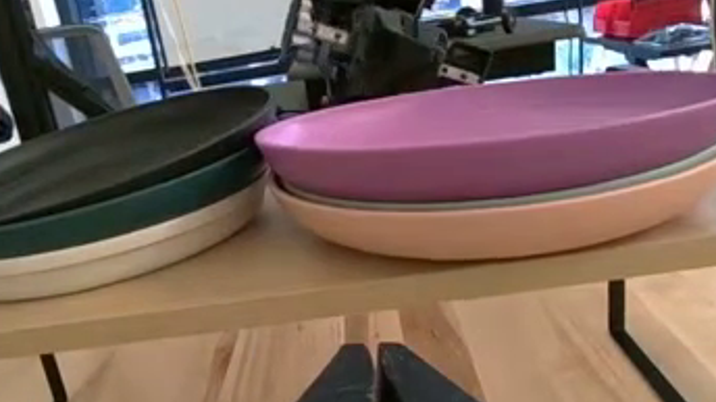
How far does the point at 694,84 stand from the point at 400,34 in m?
0.274

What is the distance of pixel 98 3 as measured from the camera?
3.575m

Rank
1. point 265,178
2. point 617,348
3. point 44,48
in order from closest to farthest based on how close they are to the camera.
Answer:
point 265,178
point 617,348
point 44,48

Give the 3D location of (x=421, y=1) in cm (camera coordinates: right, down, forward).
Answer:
(5.3, -17.0, 60.1)

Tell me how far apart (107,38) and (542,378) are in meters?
1.813

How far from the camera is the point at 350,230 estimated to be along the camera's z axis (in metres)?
0.249

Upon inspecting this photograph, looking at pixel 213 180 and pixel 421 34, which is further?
pixel 421 34

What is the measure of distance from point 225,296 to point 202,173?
0.197 feet

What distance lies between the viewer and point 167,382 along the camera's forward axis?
491 millimetres

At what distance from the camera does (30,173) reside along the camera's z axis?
0.365 meters

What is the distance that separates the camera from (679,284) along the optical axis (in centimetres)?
53.3

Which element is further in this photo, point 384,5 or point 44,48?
point 44,48

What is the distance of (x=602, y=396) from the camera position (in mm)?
406

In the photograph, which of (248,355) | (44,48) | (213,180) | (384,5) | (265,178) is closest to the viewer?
(213,180)

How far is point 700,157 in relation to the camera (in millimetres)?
233

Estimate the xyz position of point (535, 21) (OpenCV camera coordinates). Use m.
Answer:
(0.298, -0.301, 1.194)

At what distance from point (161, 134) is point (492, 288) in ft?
0.723

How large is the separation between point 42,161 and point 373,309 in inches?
9.24

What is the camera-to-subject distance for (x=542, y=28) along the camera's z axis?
3.689 feet

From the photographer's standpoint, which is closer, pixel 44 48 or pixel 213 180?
pixel 213 180

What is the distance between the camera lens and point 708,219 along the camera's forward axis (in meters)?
0.258

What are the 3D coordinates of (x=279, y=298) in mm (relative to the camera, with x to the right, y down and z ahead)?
(-29, 36, 248)

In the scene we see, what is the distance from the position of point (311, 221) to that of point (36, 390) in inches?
14.36
